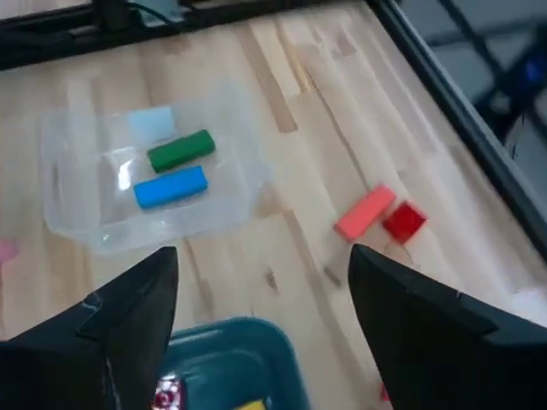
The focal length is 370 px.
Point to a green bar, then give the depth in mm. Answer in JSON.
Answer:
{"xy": [181, 149], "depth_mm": 406}

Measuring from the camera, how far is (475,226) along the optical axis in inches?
16.76

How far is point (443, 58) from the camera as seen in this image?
1.787m

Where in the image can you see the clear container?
[90, 216]

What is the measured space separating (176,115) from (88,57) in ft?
0.525

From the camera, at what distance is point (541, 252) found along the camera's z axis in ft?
1.359

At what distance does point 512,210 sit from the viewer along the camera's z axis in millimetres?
434

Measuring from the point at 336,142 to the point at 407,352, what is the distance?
39.2 cm

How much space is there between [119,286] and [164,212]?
1.070 feet

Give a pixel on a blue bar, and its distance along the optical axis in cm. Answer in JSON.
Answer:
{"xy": [170, 186], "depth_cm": 38.7}

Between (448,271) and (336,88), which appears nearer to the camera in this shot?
(448,271)

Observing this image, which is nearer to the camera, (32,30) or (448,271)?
(448,271)

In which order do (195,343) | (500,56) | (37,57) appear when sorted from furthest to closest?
(500,56) → (37,57) → (195,343)

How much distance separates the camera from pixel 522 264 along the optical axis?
41.1 centimetres

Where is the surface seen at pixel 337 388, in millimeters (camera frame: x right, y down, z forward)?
(57, 165, 339)

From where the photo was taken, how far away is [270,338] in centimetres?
29.3

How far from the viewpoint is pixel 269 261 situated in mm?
383

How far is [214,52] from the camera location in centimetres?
50.2

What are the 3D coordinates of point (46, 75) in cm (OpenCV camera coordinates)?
(-30.0, -17.1, 45.8)

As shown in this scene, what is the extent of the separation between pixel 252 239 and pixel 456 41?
189.7 centimetres
